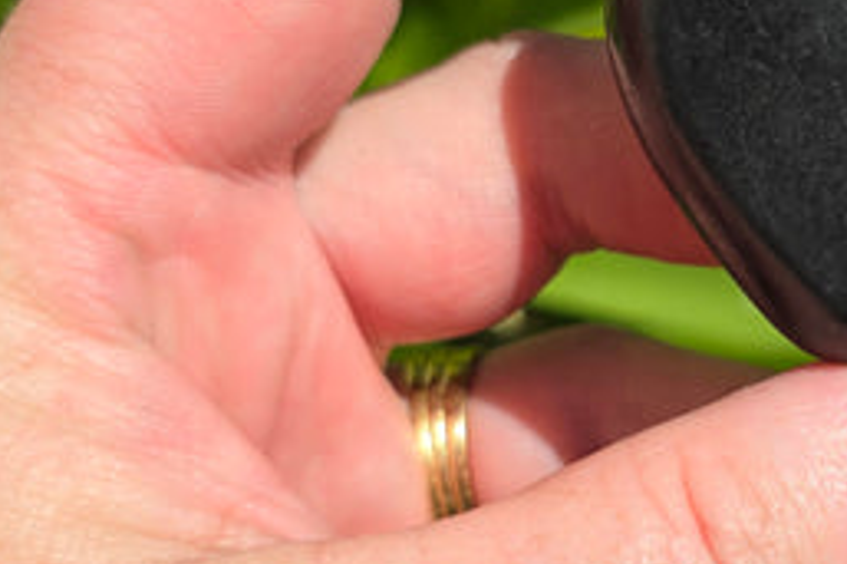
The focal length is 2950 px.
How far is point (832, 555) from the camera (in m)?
0.221
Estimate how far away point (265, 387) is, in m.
0.267
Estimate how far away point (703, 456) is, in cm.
21.8
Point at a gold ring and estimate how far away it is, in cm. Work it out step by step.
Position in the image: (439, 417)
Endpoints: (430, 341), (449, 516)
Size in pixels = √((449 - 430)² + (516 - 341)²) = 176 px
Physical size ≈ 1.7 cm
Distance from the camera = focal length × physical size / size in pixels = 2950 × 1.7 / 176 = 28.5 cm
